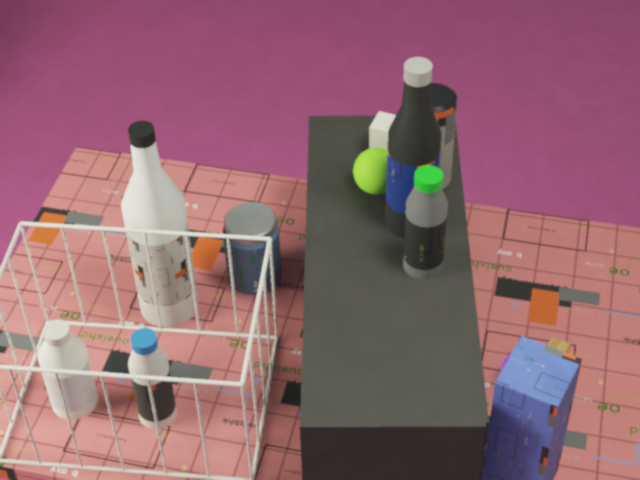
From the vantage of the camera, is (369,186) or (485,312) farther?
(485,312)

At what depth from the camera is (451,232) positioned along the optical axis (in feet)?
4.597

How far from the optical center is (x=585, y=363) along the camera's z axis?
1.477m

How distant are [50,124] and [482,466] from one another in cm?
215.7

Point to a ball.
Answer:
[372,170]

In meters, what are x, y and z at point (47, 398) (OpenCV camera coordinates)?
(-0.336, 0.195, 1.453)

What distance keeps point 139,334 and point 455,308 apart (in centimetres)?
35.8

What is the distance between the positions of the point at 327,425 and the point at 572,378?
25.5cm

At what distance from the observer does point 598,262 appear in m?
1.600

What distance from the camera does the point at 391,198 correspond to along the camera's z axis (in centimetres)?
136.5

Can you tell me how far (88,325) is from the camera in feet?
5.023

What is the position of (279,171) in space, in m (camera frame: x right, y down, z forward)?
(-0.103, -0.174, 2.996)

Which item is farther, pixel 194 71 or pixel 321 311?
pixel 194 71

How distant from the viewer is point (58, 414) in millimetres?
1431

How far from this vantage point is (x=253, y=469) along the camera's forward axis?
4.488 ft

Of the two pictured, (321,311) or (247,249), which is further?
(247,249)

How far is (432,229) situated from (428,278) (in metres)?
0.078

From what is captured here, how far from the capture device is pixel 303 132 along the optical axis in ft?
10.182
